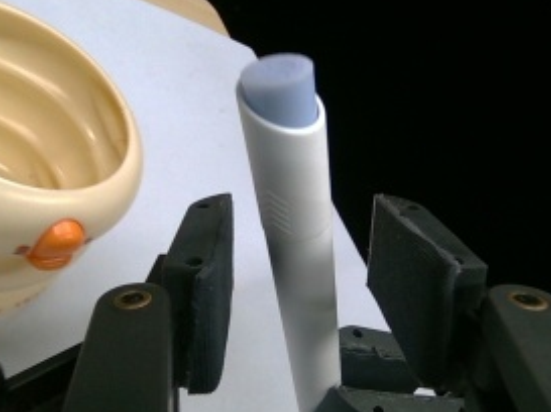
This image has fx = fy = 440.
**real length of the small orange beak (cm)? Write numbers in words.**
two centimetres

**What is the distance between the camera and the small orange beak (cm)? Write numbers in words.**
fourteen centimetres

